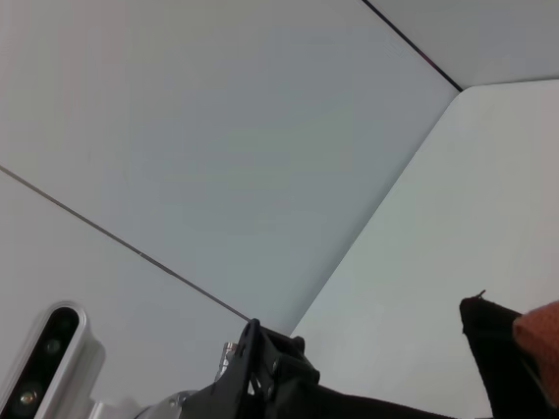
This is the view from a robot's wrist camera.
(1) What distance is the point at (12, 26) from the camera at?
Solution: 62.7 cm
(2) In terms of depth, which comes first from the camera: the point at (389, 344) or the point at (299, 186)?
Solution: the point at (389, 344)
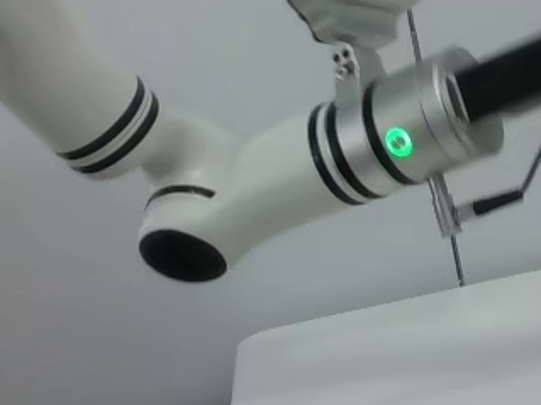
(3) What distance is the point at (253, 99) from the camera at?
Solution: 83.7 cm
(4) In terms of depth, which comes first from the camera: the point at (362, 56) or the point at (122, 375)?
Solution: the point at (362, 56)
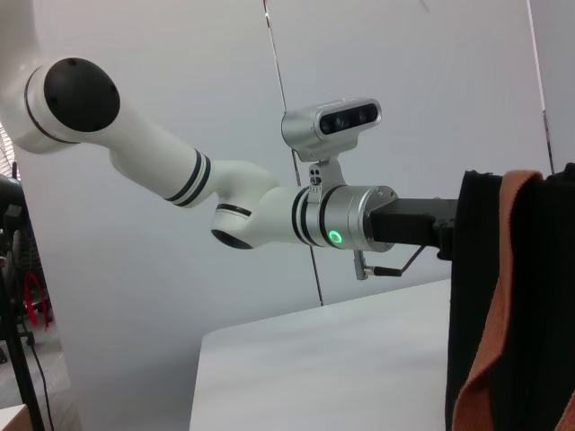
(5) What distance is the point at (554, 353) from the camera at?
Solution: 26.9 cm
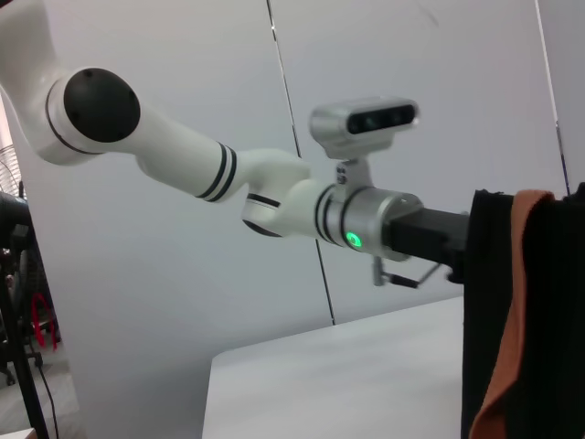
(6) What distance is the point at (113, 201) from the camera at?
Solution: 81.8 cm
